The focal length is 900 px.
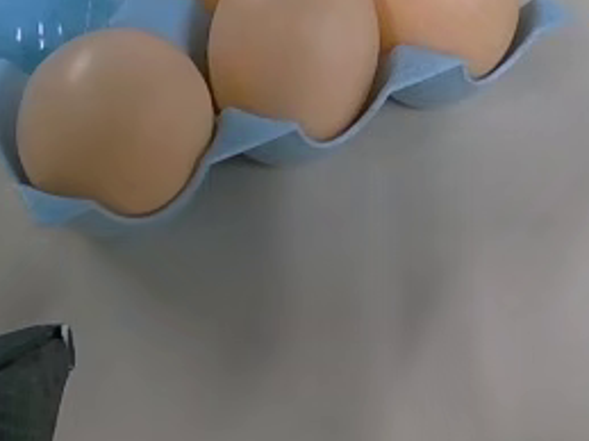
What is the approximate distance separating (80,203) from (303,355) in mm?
57

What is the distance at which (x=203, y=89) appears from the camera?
7.76 inches

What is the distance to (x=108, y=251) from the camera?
21.8 centimetres

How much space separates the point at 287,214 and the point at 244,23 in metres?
0.047

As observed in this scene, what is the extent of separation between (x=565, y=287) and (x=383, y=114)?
0.073m

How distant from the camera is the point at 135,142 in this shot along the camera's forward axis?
190mm

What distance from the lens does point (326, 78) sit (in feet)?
0.694

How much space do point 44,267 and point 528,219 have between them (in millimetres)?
118

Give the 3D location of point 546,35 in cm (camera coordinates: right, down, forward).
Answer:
(7.6, -5.5, 26.9)

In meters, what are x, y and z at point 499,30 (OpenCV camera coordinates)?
(0.051, -0.047, 0.223)

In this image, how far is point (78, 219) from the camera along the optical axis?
191 mm

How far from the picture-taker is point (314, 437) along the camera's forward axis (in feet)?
0.592

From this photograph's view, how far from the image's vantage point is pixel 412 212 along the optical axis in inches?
8.79

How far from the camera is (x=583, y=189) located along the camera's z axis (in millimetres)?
226

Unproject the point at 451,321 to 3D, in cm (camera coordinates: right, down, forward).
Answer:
(3.5, 2.3, 20.0)

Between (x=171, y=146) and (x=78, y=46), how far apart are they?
30mm

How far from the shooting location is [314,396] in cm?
18.7
